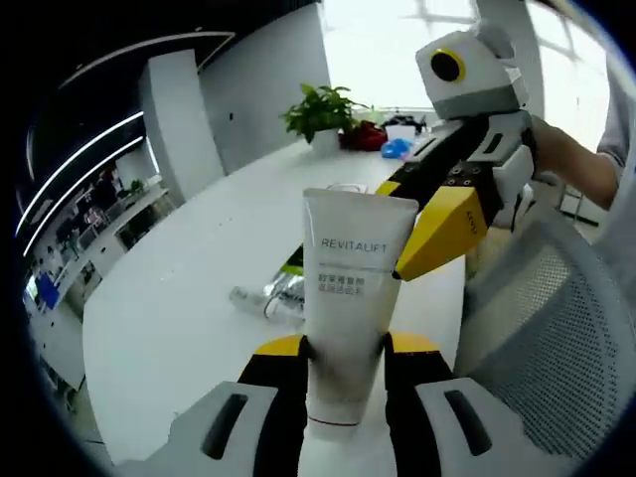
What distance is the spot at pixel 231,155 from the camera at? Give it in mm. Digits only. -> 2733
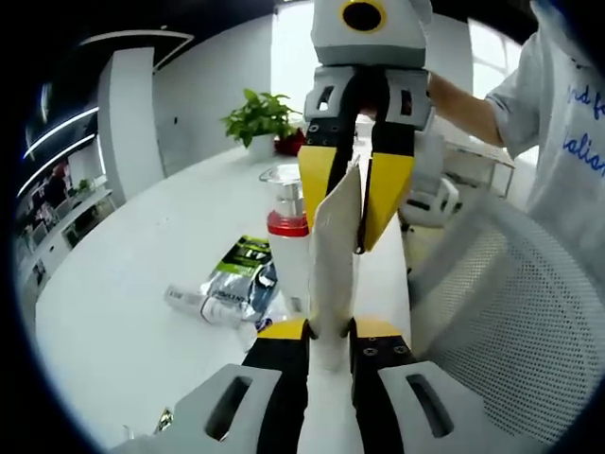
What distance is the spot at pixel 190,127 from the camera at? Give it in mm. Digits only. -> 2030
